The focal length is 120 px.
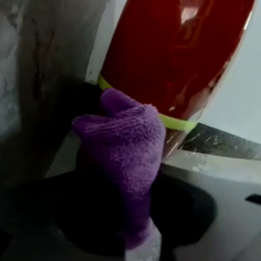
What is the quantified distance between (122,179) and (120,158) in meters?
0.02

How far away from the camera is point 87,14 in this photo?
0.09 m

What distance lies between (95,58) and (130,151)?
0.16 metres

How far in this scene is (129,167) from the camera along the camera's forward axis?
8.2cm

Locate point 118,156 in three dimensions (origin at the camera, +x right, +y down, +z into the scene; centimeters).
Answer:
(-0.7, 1.7, 8.0)

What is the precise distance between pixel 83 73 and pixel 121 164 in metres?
0.15

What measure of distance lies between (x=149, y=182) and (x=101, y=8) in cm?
20.5

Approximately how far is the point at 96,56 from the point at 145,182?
0.600 feet

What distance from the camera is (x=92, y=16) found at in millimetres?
102

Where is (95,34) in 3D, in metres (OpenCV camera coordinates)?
(-0.054, -0.136, 0.141)

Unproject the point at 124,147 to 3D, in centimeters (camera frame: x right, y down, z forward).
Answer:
(-0.4, 1.1, 7.9)

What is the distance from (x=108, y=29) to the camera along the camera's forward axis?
14.3cm

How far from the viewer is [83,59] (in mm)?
145

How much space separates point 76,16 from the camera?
0.07 metres

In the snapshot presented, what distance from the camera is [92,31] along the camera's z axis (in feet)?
0.41

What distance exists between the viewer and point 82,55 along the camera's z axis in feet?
0.44

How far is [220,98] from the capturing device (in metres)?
0.24
